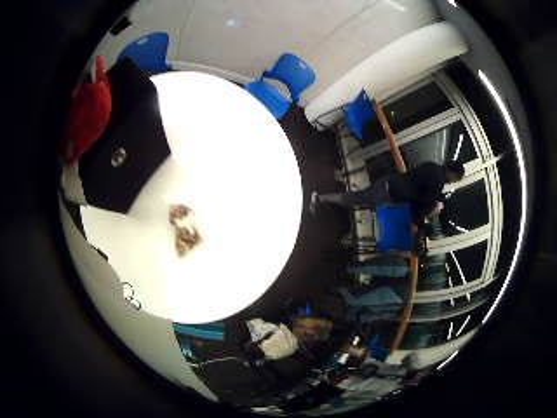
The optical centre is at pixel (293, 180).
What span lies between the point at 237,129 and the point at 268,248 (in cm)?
51.5

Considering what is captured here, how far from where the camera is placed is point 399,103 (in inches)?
73.32

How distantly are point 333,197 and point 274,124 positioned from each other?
121.4cm

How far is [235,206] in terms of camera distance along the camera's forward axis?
0.442 meters

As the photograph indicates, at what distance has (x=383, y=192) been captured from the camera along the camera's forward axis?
3.395 feet

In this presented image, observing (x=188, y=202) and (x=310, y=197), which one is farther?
(x=310, y=197)

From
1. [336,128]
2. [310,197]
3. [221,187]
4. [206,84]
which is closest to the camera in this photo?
[221,187]

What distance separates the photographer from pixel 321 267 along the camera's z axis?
1.434 meters

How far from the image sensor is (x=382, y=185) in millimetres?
1069

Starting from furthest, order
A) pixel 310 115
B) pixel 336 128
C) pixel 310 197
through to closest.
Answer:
pixel 336 128 > pixel 310 115 > pixel 310 197

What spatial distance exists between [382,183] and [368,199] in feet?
0.686

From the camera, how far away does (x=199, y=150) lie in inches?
16.10

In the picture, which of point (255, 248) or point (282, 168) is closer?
point (255, 248)

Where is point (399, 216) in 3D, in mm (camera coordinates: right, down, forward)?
(949, 349, 932)

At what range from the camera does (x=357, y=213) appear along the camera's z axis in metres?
2.250

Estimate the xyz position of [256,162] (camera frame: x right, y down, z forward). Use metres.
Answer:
(-0.159, -0.065, 0.541)

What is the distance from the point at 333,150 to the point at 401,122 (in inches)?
60.53

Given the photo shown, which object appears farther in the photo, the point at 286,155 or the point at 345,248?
the point at 345,248

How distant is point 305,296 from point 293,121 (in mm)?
2476

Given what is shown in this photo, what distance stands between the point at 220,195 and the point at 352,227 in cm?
227.8

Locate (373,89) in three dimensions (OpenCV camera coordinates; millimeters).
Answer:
(1192, -1326, 1505)

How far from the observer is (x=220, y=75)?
1.338 meters

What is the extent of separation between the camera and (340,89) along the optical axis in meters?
1.577
